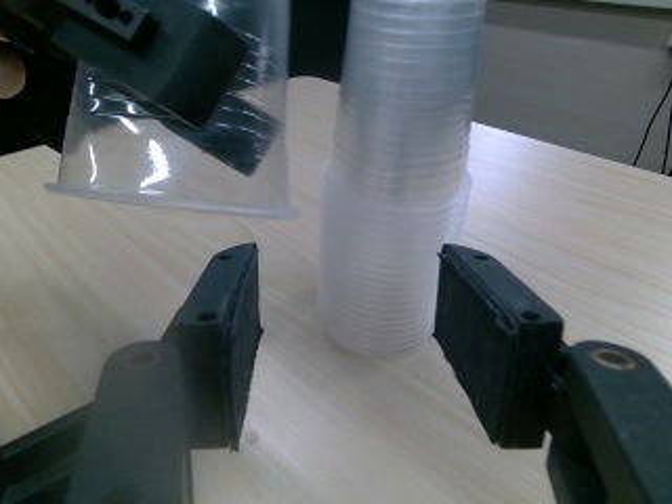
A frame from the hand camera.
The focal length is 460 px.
Estimate how far from the lens the spot at pixel column 523, row 118 is.
Answer: 150.4 cm
Tell me the distance between the camera and the spot at pixel column 217, row 51.
Answer: 10.0 cm
Between the spot at pixel column 431, row 465 and the spot at pixel column 299, row 309, which is further from where the shot was taken?
Answer: the spot at pixel column 299, row 309
Which of the spot at pixel column 628, row 387 and the spot at pixel column 652, row 303 is at the front, depth-wise?
Answer: the spot at pixel column 628, row 387
i need the depth for the spot at pixel column 217, row 400
Answer: 7.4 cm
If you measured straight from the spot at pixel column 652, row 303 to the spot at pixel column 523, row 118 with a ruler, what would you get?
Answer: 135.7 cm
